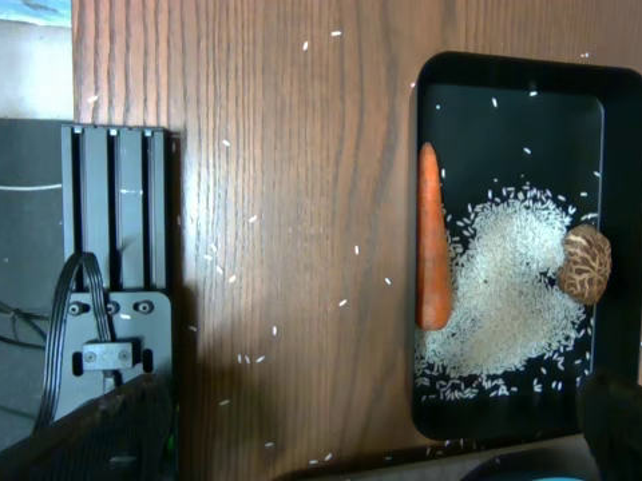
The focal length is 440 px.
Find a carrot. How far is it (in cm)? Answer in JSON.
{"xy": [432, 269], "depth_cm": 31.1}
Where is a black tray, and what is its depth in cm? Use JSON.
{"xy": [581, 122], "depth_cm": 35.4}
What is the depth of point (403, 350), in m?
0.338
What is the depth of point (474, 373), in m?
0.349
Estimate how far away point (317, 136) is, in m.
0.312
